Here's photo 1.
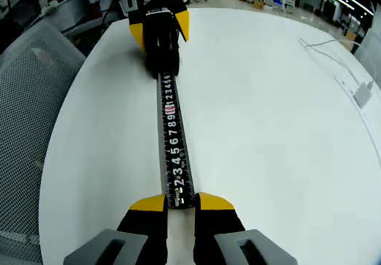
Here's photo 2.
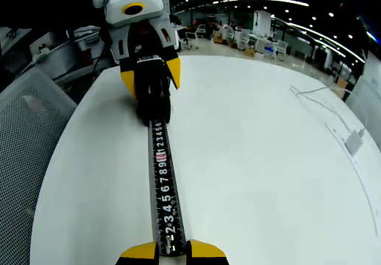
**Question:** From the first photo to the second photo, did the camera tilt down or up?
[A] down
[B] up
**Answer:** [B]

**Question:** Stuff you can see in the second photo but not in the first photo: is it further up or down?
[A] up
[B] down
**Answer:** [A]

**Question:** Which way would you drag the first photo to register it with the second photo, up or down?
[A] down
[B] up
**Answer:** [A]

